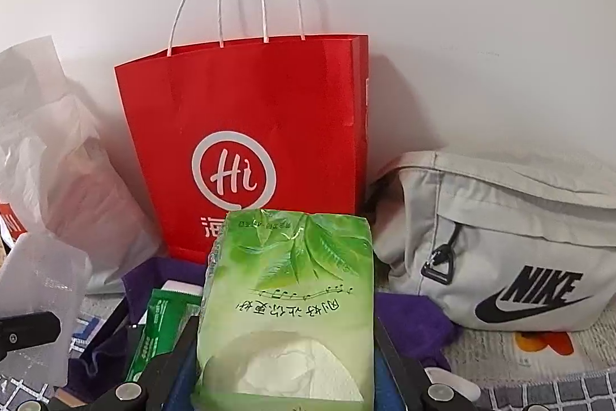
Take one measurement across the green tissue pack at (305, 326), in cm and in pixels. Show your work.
True size: about 5.4 cm
Opposite edges: (200, 320), (373, 331)
Size in the image = sqrt((373 - 200)^2 + (331 - 320)^2) = 173 px
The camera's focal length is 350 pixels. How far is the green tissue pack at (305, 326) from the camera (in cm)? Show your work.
Distance from the camera = focal length * true size / size in the image = 350 * 5.4 / 173 = 10.9 cm
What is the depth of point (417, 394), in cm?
7.5
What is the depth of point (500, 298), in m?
0.296
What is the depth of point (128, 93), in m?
0.300
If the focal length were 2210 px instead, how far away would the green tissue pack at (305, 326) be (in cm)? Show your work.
Distance from the camera = focal length * true size / size in the image = 2210 * 5.4 / 173 = 69.0 cm
